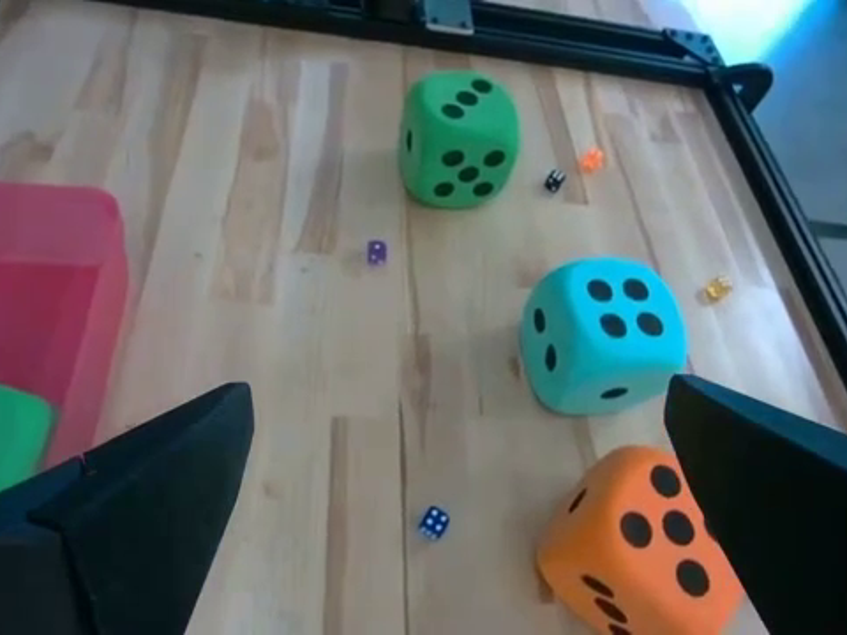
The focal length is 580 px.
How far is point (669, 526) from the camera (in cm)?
28.1
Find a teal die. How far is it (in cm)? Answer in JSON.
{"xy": [604, 341], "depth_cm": 33.6}
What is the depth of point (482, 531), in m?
0.344
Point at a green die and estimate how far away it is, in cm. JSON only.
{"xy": [459, 138], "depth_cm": 41.9}
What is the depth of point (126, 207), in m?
0.421
